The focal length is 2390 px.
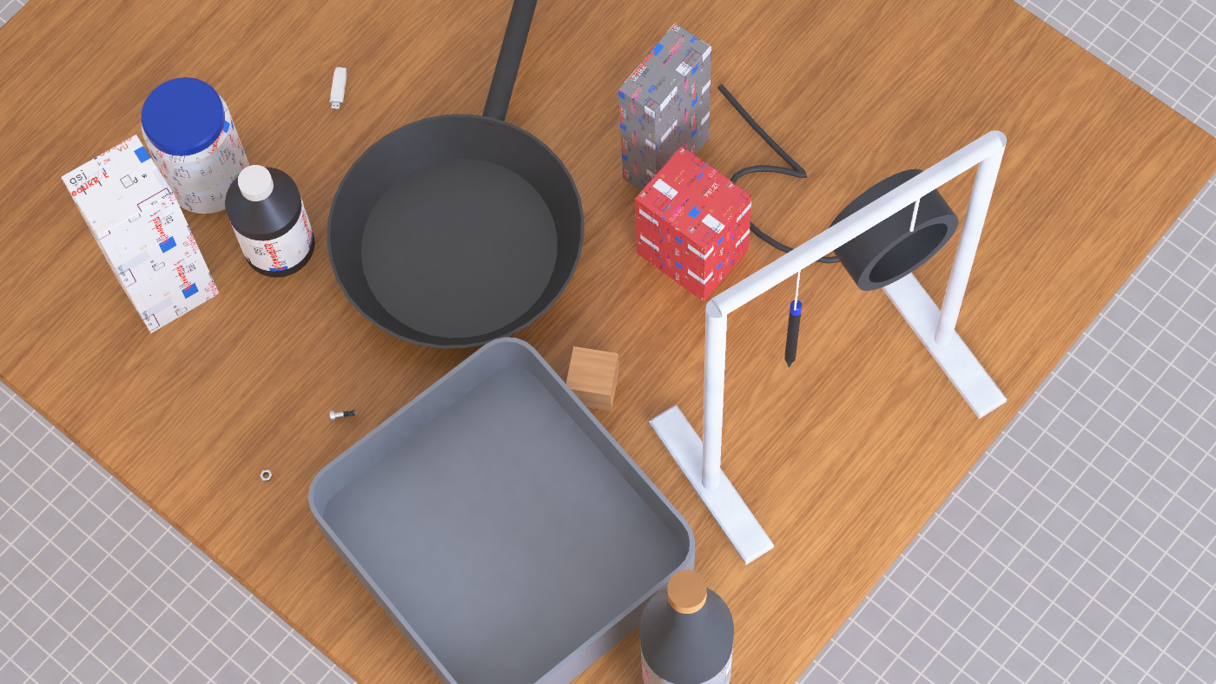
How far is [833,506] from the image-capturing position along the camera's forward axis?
215.6cm

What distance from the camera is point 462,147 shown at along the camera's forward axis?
228.5 centimetres

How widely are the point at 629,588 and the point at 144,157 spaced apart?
569 millimetres

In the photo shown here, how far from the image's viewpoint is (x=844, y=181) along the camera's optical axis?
2.277m

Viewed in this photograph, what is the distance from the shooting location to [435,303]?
7.340 ft

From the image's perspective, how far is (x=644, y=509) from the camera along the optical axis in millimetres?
2156

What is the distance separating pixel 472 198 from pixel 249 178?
23.6 centimetres

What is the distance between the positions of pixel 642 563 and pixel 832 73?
1.735ft

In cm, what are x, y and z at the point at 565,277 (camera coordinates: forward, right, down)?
(220.8, -4.0, -6.0)

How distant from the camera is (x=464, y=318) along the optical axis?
7.318 ft

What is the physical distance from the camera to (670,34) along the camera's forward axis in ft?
7.002

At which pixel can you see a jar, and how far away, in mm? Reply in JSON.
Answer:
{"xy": [193, 142], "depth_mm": 2160}

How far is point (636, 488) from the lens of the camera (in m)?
2.152

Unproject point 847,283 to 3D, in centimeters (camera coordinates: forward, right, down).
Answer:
(223.7, 22.4, -5.5)

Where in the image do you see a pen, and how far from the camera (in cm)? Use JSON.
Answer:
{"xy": [792, 332], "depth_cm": 193.0}

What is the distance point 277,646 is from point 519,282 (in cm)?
96.3

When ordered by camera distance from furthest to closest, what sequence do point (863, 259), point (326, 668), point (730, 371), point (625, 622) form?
point (326, 668) → point (730, 371) → point (625, 622) → point (863, 259)

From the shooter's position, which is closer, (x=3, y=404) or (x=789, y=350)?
(x=789, y=350)

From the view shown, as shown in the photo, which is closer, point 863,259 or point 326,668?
point 863,259
